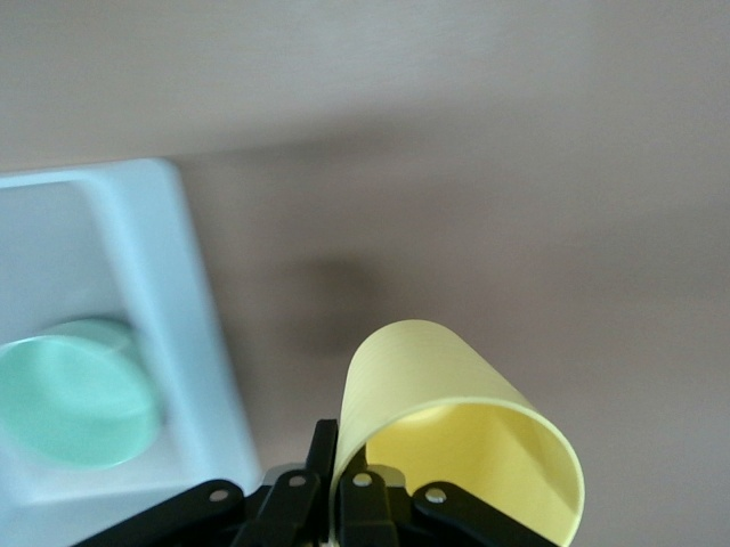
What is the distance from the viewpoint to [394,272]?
1.091 feet

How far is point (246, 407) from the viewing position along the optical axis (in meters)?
0.378

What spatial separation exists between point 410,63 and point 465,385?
22.4 centimetres

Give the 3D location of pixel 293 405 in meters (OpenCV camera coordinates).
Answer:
(-0.064, 0.109, 0.379)

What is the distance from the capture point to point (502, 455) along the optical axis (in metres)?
0.167

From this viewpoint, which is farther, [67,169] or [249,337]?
[249,337]

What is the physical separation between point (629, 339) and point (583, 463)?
0.141 meters

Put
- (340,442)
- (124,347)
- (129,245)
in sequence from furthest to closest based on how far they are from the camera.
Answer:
(124,347) → (129,245) → (340,442)

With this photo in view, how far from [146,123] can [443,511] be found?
28.5cm

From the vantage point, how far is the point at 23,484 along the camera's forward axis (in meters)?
0.401

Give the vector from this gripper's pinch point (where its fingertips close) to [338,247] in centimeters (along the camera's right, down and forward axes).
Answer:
(-1.2, -8.4, 15.9)

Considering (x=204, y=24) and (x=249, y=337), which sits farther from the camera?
(x=249, y=337)

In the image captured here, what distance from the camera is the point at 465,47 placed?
10.76 inches

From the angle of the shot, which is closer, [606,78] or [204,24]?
[204,24]

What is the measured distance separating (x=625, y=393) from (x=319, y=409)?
0.273 m

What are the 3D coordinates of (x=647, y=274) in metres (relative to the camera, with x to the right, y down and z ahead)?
(0.219, -0.003, 0.344)

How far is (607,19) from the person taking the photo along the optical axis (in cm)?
27.1

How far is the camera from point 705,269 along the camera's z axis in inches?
13.61

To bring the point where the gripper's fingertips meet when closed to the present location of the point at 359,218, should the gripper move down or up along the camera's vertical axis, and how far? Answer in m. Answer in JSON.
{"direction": "up", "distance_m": 0.105}

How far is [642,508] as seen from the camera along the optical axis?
1.501ft

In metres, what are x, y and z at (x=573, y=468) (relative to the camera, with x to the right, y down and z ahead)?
(0.060, 0.056, 0.129)

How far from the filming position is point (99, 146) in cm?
28.5

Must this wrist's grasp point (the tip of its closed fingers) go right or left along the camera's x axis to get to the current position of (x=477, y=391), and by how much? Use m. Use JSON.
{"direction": "right", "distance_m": 0.040}

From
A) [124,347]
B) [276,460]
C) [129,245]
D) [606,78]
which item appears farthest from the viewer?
[276,460]

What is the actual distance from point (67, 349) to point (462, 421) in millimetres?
314

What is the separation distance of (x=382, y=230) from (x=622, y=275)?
0.193m

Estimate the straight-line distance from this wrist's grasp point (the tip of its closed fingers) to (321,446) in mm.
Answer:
25
